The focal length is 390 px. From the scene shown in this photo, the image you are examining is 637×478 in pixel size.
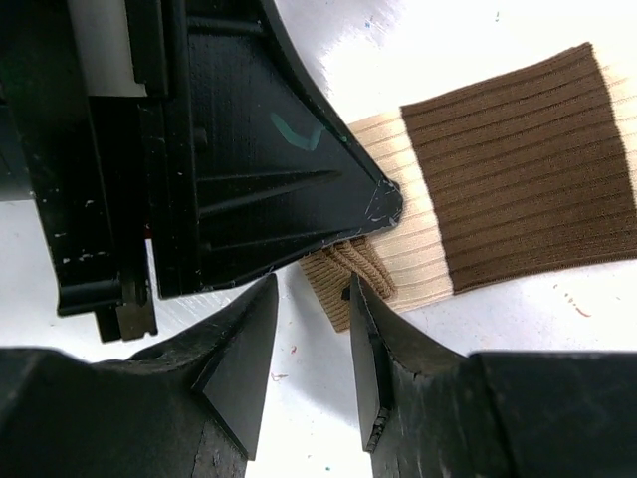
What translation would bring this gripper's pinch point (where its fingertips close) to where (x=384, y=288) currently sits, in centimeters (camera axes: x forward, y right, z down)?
(0.5, 2.8, 0.2)

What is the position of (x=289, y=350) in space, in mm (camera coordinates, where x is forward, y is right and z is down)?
(168, -16, 48)

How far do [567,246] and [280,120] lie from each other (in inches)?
4.63

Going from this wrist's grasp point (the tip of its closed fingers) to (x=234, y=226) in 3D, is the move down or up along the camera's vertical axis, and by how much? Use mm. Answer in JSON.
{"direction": "up", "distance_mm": 21}

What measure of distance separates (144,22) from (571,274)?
6.30 inches

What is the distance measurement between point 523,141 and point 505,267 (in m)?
0.048

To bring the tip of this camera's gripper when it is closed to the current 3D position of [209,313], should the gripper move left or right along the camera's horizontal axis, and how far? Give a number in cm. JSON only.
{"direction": "left", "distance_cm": 4.6}

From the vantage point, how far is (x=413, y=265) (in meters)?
0.154

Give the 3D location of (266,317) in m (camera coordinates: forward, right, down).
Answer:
(0.129, -0.020, 0.026)

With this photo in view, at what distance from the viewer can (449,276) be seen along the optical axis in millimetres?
155

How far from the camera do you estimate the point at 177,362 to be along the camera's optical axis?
0.069 metres

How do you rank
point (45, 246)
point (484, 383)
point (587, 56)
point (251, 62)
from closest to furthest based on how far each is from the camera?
1. point (484, 383)
2. point (251, 62)
3. point (587, 56)
4. point (45, 246)

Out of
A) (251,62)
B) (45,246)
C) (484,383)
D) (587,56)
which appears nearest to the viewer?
(484,383)

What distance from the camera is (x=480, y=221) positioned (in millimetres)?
150

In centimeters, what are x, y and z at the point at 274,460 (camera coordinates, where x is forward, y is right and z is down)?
(17.6, -2.4, 10.1)

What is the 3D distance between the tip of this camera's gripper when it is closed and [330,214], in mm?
36

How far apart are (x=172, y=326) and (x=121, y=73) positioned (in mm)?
132

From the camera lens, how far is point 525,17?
5.50 inches

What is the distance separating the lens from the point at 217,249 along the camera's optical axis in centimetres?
10.7

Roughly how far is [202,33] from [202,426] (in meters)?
0.077

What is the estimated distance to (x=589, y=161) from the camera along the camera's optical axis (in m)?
0.141

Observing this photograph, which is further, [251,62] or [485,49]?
[485,49]

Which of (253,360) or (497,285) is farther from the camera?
(497,285)

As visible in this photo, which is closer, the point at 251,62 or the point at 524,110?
the point at 251,62

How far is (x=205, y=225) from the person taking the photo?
0.103 m

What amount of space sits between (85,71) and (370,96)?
108 mm

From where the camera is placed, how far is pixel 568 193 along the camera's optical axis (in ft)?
0.472
